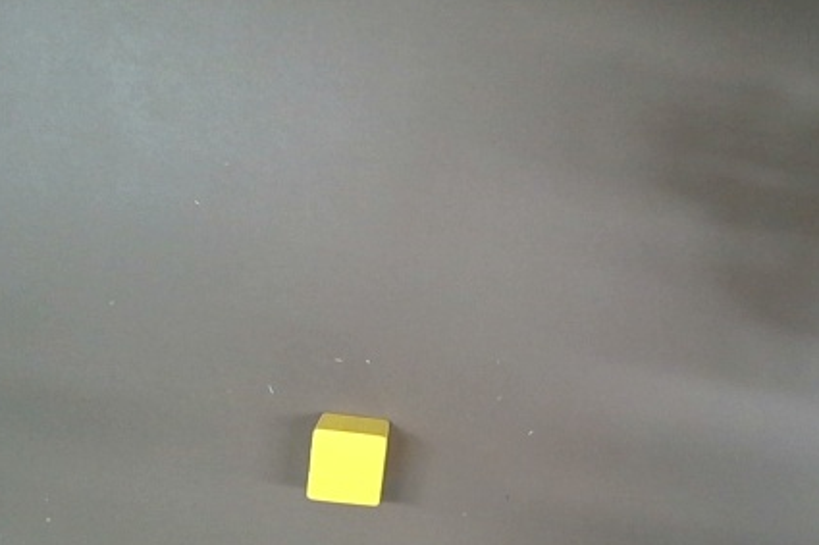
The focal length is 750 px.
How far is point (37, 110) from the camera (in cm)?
52.4
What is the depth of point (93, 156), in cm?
52.9
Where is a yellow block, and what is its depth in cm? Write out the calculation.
Location: (349, 443)
Endpoints: (312, 456), (384, 463)
Span in the image = √((384 − 312)² + (463 − 456)²) = 72 px
True span ≈ 4.8 cm
Depth = focal length × true span ÷ span in the image = 750 × 4.8 ÷ 72 = 50.0 cm
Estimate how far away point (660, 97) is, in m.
0.536
